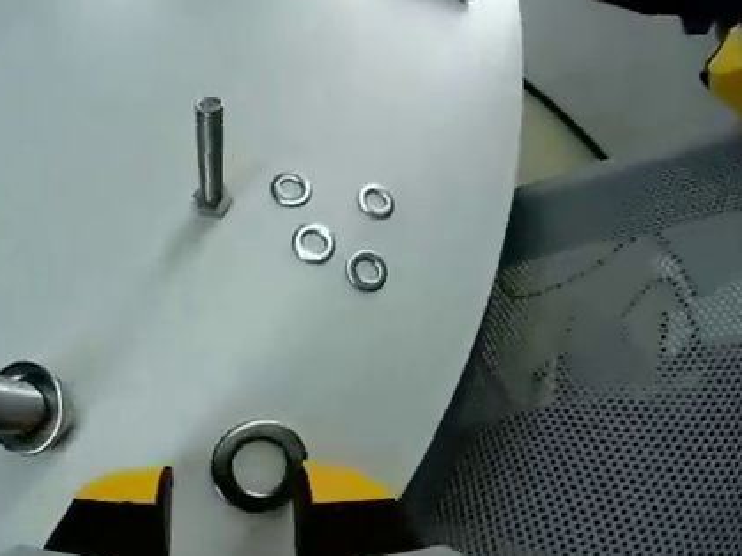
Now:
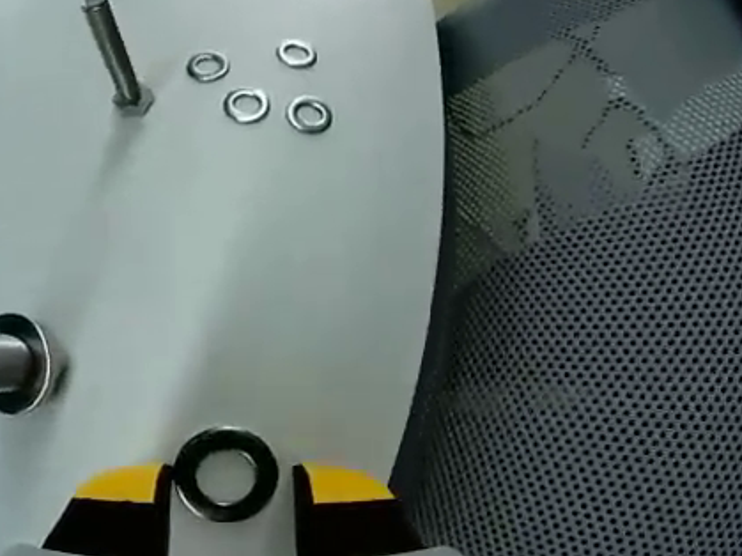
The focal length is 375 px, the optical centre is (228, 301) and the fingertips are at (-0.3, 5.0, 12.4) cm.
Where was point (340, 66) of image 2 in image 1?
[412, 223]
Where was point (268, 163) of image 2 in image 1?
[314, 306]
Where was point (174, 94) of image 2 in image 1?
[251, 208]
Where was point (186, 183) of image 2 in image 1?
[234, 302]
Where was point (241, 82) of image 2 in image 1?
[316, 217]
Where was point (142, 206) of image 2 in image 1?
[187, 309]
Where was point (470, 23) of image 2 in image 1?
[543, 201]
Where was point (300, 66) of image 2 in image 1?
[375, 215]
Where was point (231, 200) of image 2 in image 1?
[268, 333]
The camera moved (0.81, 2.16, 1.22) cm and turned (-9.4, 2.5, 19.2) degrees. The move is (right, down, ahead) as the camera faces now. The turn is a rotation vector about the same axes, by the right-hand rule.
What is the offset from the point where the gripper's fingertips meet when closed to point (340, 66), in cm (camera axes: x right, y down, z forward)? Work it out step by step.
Match in image 1: (412, 223)
Lens distortion: too large to triangulate
Depth by eye ≈ 14.8 cm
Right of the camera ≈ 5.4 cm
Down from the camera ≈ -11.2 cm
From the fingertips = (right, down, depth) - fingertips = (5.4, -11.2, 14.8) - (-0.3, 5.0, 12.4) = (5.7, -16.2, 2.4) cm
If I closed now, would that point be between the fingertips? no
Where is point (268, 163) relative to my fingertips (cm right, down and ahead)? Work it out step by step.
Match in image 1: (314, 306)
Lens distortion: too large to triangulate
Depth by eye ≈ 13.9 cm
Right of the camera ≈ 1.6 cm
Down from the camera ≈ -5.4 cm
From the fingertips = (right, down, depth) - fingertips = (1.6, -5.4, 13.9) - (-0.3, 5.0, 12.4) = (1.9, -10.4, 1.5) cm
If I closed now, would that point be between the fingertips? no
